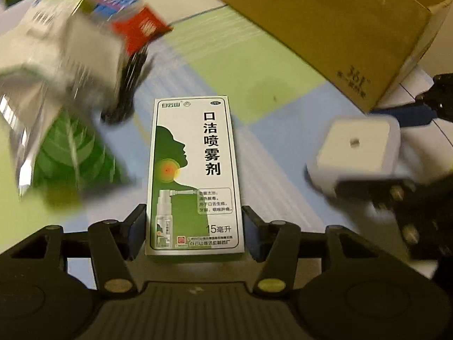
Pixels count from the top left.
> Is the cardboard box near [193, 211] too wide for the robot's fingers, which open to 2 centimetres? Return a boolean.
True
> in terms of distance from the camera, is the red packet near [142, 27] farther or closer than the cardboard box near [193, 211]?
Farther.
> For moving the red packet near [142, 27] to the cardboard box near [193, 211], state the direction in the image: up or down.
Down.
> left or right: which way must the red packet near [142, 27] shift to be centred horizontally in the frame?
Right.
